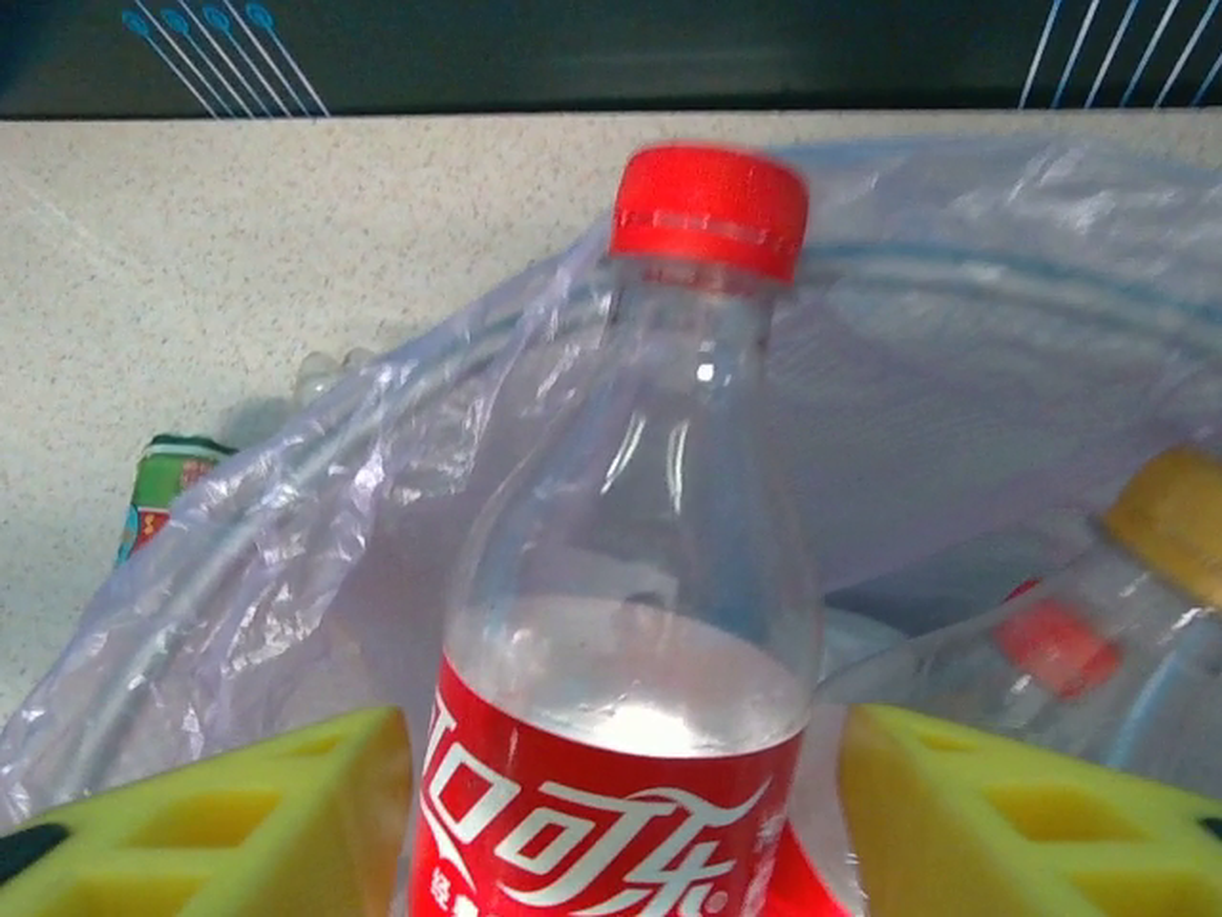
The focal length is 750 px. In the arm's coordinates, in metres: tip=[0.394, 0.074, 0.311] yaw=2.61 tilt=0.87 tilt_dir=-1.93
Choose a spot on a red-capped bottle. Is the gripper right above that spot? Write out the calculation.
Red-capped bottle: pixel (631, 669)
Going straight down, the gripper lands at: (637, 746)
Gap right in the image: about -0.001 m
Gap up in the image: about 0.011 m
Image right, in the arm's axes = (cos(yaw), sin(yaw)) = (cos(2.61), sin(2.61)) = (-0.862, 0.507)
Image up, in the arm's axes = (-sin(yaw), cos(yaw)) = (-0.507, -0.862)
Move = gap right * image right + gap up * image up = -0.001 * (-0.862, 0.507) + 0.011 * (-0.507, -0.862) = (-0.005, -0.010) m
New position = tip + move = (0.394, 0.074) + (-0.005, -0.010) = (0.389, 0.064) m
Length of the move = sqrt((-0.005)^2 + (-0.010)^2) = 0.011 m
Lined up (within 0.02 m)? 0.011 < 0.02, so yes
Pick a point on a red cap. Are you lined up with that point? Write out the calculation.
Red cap: pixel (694, 201)
Going straight down, the gripper lands at: (637, 746)
Gap right in the image: about 0.014 m
Gap up in the image: about 0.075 m
Image right, in the arm's axes = (cos(yaw), sin(yaw)) = (cos(2.61), sin(2.61)) = (-0.862, 0.507)
Image up, in the arm's axes = (-sin(yaw), cos(yaw)) = (-0.507, -0.862)
Move = gap right * image right + gap up * image up = 0.014 * (-0.862, 0.507) + 0.075 * (-0.507, -0.862) = (-0.050, -0.058) m
New position = tip + move = (0.394, 0.074) + (-0.050, -0.058) = (0.344, 0.016) m
Length of the move = sqrt((-0.050)^2 + (-0.058)^2) = 0.077 m
Lined up (within 0.02 m)? 0.077 >= 0.02, so no
